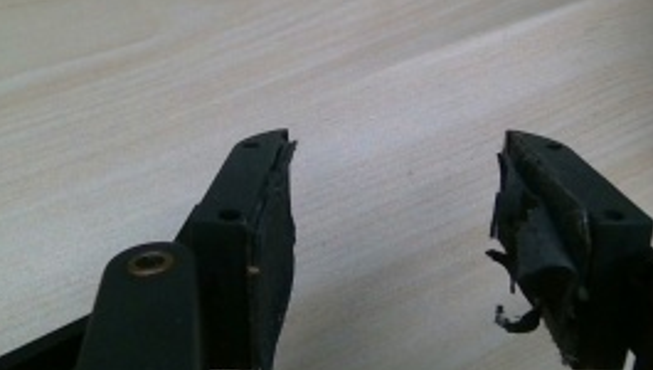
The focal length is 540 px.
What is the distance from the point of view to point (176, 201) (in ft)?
0.49

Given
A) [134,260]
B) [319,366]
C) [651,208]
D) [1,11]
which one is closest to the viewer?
[134,260]

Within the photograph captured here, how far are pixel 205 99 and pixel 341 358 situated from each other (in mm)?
85

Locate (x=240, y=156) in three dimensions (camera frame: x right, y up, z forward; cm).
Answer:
(-1.5, 0.5, 9.3)

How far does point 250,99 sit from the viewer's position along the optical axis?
0.541ft

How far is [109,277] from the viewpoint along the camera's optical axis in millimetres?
69

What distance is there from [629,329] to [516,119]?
102mm

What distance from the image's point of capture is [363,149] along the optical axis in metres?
0.16

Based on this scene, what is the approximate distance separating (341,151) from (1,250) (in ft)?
0.31

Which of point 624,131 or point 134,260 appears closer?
point 134,260

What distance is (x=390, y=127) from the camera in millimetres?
163

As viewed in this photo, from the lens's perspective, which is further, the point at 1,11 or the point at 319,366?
the point at 1,11

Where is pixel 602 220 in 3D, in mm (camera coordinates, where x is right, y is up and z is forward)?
(37, -5, 70)

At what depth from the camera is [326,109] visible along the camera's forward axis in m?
0.16

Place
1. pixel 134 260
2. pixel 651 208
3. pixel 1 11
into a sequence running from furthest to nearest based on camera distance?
1. pixel 1 11
2. pixel 651 208
3. pixel 134 260

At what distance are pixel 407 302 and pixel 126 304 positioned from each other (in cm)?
8.9

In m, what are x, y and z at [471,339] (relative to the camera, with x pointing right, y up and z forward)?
(0.037, -0.039, 0.136)

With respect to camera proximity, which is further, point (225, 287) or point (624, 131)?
point (624, 131)

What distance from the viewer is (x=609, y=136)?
165 mm

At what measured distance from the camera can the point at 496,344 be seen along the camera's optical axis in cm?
13.5

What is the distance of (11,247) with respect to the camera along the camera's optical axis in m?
0.14

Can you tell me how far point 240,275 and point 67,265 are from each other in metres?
0.08

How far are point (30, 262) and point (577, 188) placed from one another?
0.13 m
